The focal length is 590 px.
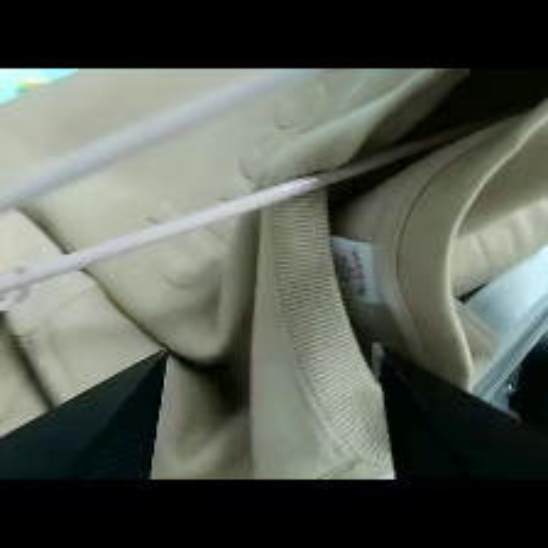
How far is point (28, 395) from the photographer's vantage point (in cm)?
27.7

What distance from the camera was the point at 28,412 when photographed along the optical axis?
10.82 inches
